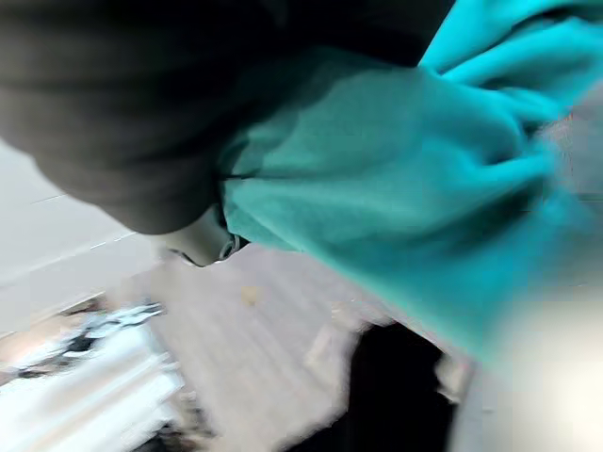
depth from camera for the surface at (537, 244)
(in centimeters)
I'd say 10.0 centimeters.
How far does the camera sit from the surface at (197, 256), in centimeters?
I'd estimate 11.0 centimeters.
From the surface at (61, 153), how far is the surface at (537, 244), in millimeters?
Around 145 millimeters.
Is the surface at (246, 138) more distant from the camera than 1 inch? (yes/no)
yes
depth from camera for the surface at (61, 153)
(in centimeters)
The surface at (61, 153) sits about 6.6 centimeters away.
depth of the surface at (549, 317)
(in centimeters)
It's about 9.1 centimeters away.
